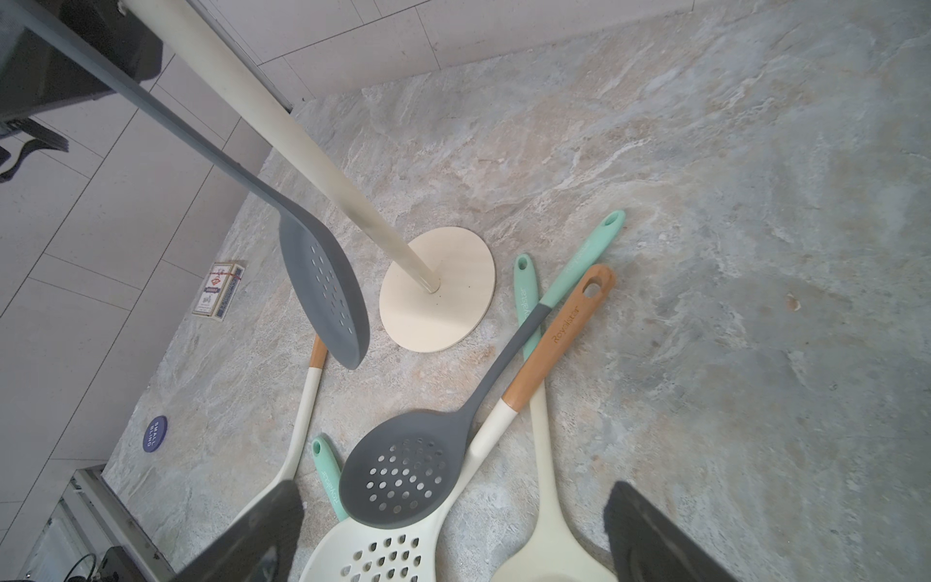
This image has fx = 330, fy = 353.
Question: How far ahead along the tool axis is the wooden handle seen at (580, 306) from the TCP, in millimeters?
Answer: 165 mm along the approach axis.

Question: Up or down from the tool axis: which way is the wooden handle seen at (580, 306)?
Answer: The gripper should go down.

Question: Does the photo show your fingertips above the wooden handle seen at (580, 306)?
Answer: No.

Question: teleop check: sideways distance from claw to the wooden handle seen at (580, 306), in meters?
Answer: Best guess: 0.098 m to the right.

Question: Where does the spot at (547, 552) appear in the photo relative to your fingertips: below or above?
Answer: The spot at (547, 552) appears below the fingertips in the photo.

